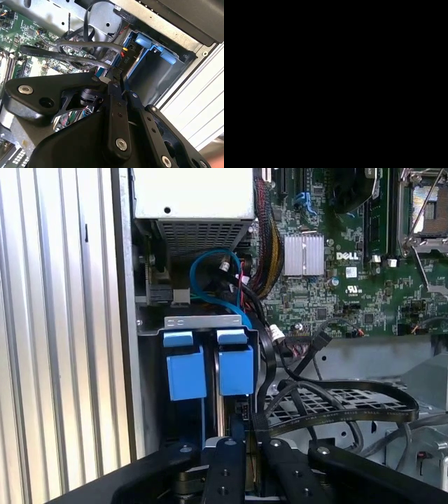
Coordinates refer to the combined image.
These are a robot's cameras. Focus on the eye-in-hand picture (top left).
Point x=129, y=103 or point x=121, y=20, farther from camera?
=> point x=121, y=20
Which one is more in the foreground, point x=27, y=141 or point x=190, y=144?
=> point x=27, y=141
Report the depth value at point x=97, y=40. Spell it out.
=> twenty-nine centimetres
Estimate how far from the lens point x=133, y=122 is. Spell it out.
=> ten centimetres
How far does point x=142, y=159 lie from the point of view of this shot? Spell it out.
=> seven centimetres
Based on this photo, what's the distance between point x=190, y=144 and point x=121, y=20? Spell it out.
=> sixteen centimetres
